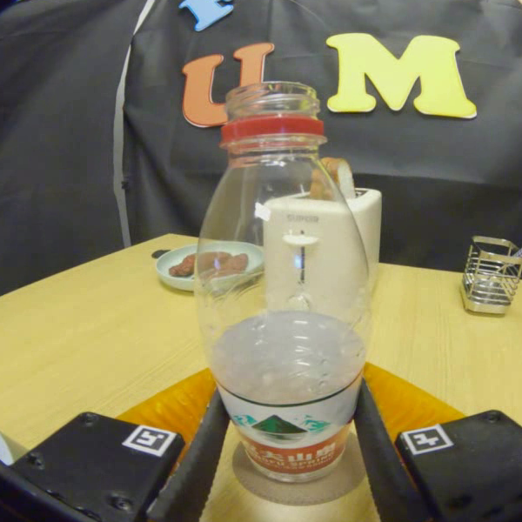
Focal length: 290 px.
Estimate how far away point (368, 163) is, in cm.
56.4
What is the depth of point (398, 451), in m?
0.066
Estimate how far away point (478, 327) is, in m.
0.275
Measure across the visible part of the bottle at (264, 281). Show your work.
True span ≈ 6.1 cm
Endpoints: (194, 281), (367, 281)
Span in pixels = 367 − 194 = 173 px
